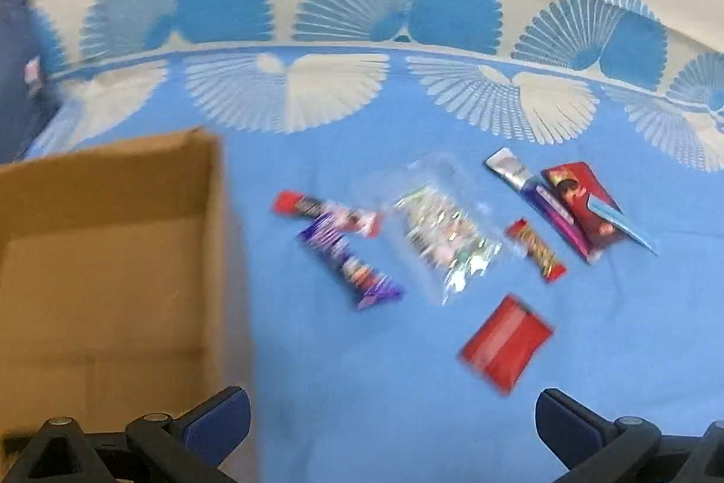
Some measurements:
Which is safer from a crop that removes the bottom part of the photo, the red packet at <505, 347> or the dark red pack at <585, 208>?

The dark red pack

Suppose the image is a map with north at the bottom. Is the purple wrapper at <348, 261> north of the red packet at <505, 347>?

No

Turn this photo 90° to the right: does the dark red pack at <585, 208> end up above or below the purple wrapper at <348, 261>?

Below

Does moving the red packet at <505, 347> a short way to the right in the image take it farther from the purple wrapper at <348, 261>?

Yes

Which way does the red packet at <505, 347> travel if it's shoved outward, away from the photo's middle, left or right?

Right

